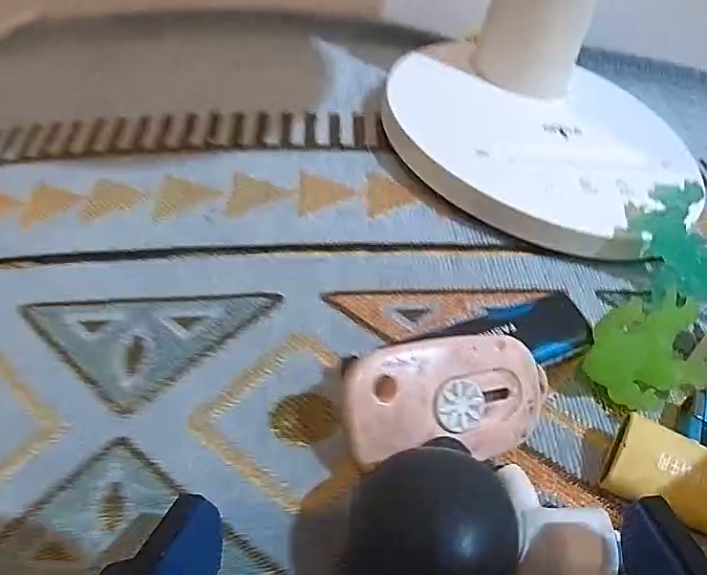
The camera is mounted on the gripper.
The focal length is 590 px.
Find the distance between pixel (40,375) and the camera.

153 millimeters

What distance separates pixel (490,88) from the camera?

262 millimeters

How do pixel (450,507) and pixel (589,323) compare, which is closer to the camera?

pixel (450,507)

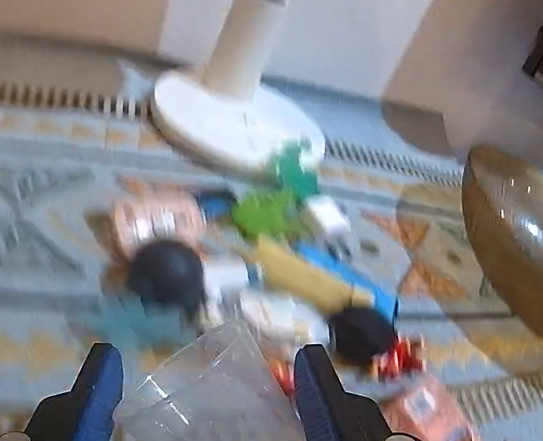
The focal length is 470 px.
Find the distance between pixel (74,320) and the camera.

202 millimeters

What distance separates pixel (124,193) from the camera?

285 millimeters

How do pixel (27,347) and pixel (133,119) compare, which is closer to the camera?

pixel (27,347)

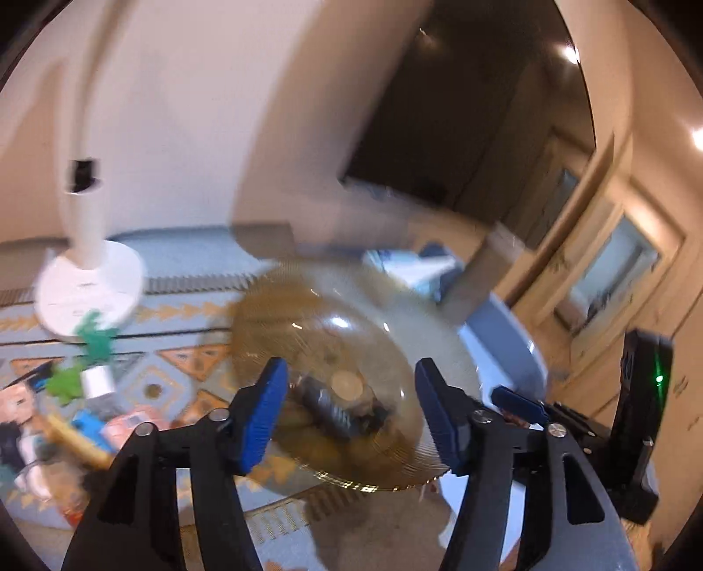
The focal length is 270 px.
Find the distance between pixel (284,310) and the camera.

272 millimeters

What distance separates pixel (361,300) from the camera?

332 millimeters

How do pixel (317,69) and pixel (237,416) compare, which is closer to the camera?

pixel (237,416)

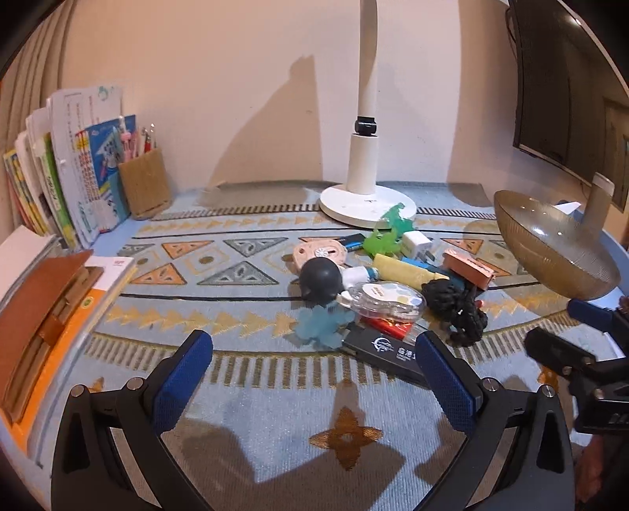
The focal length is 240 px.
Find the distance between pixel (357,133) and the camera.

346 millimeters

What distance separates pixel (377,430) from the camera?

121 millimeters

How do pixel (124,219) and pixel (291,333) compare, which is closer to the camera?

pixel (291,333)

